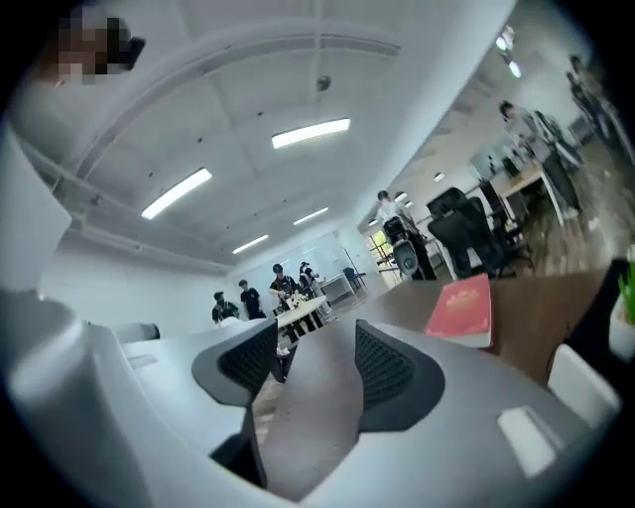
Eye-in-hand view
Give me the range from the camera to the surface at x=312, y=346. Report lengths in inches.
Around 27 inches.
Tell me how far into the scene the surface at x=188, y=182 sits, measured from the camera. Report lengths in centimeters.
Depth: 150 centimeters.
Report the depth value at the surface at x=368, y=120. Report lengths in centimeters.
269 centimeters or so.
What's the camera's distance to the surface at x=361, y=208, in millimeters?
The camera is 5104 millimeters from the surface at x=361, y=208.
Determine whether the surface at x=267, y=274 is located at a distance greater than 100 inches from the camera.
Yes.
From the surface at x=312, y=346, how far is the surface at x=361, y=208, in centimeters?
I'd say 509 centimeters.
